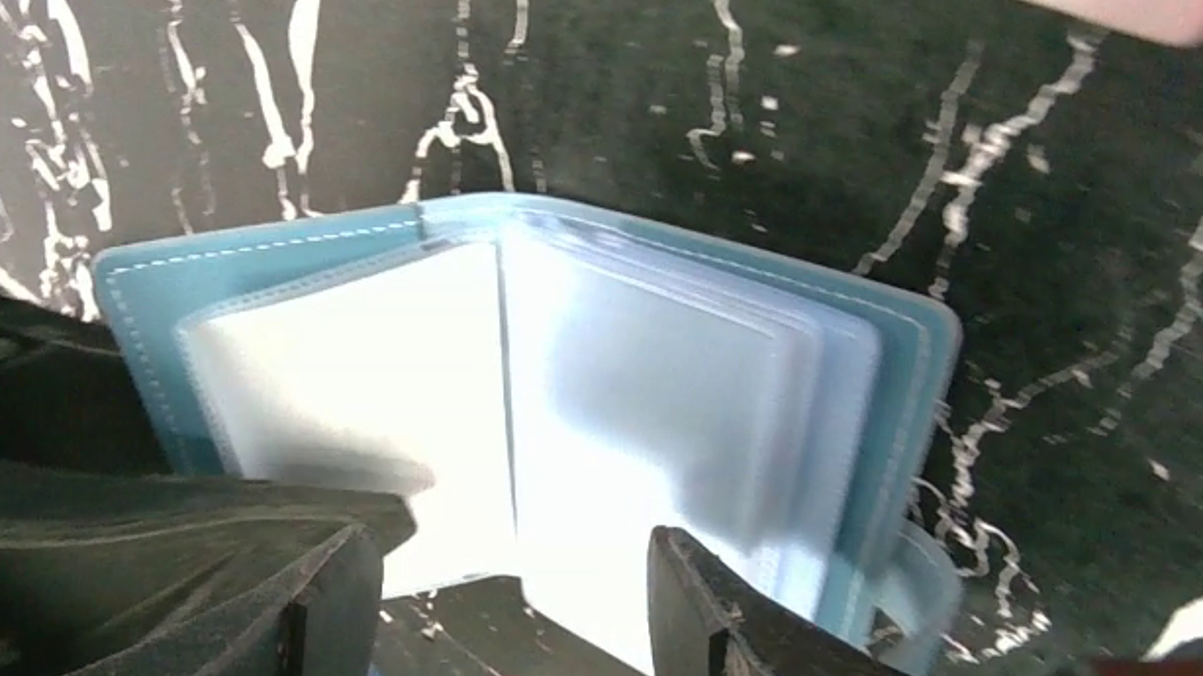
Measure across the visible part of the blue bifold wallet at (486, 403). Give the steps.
Actual size ~ 14.5 cm
Edge pixels: (100, 302), (904, 514)
Size in pixels = sqrt((904 - 100)**2 + (514 - 302)**2) = 831 px
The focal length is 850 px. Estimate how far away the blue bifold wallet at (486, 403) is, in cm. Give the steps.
Depth = focal length * actual size / size in pixels = 850 * 14.5 / 831 = 14.8 cm
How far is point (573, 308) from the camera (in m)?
0.154
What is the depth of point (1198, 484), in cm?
11.5
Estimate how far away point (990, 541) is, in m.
0.139
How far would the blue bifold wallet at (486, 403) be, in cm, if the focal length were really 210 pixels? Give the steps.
Depth = focal length * actual size / size in pixels = 210 * 14.5 / 831 = 3.7 cm
